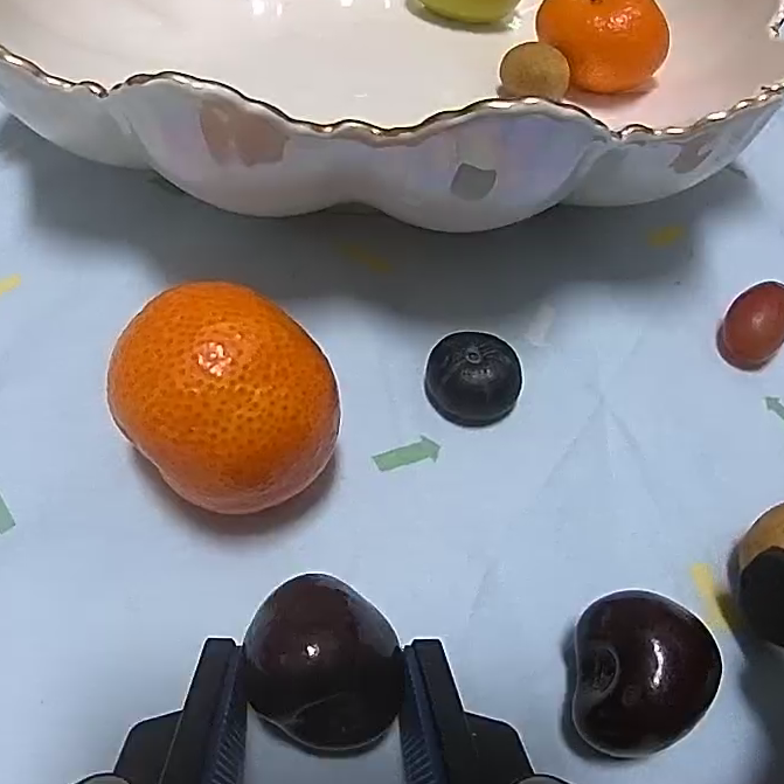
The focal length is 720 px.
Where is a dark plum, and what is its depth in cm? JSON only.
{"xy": [644, 678], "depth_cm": 10.7}
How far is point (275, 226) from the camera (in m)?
0.187
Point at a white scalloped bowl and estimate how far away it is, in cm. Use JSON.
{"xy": [215, 25], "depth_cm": 24.4}
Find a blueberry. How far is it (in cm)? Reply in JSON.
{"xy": [476, 377], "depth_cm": 15.1}
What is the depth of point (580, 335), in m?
0.169
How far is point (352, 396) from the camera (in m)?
0.160
